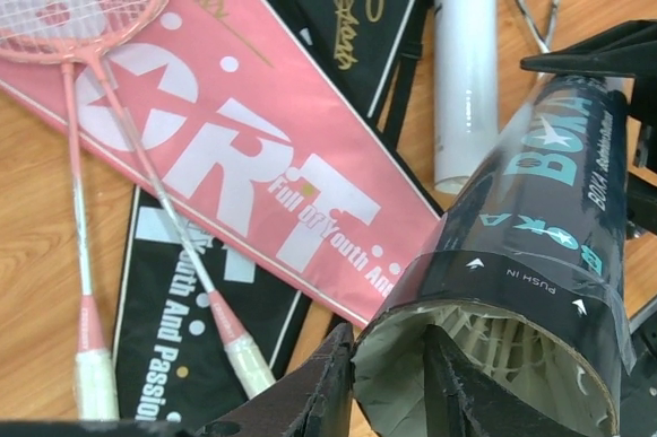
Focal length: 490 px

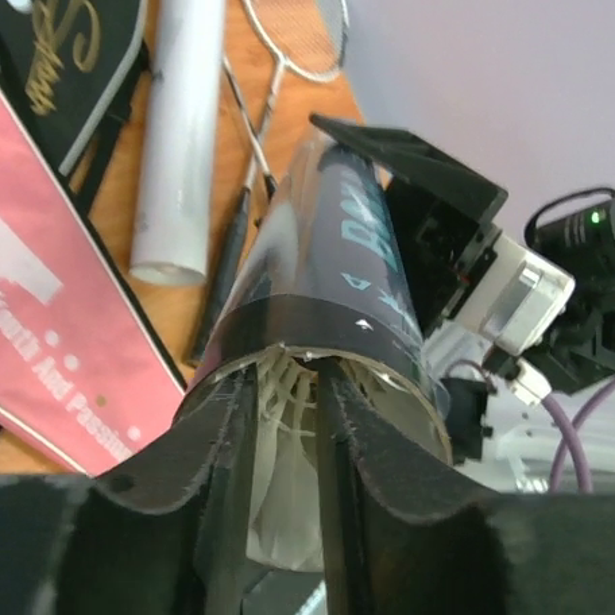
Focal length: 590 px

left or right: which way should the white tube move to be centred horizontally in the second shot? right
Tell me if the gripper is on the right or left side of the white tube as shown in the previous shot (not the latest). left
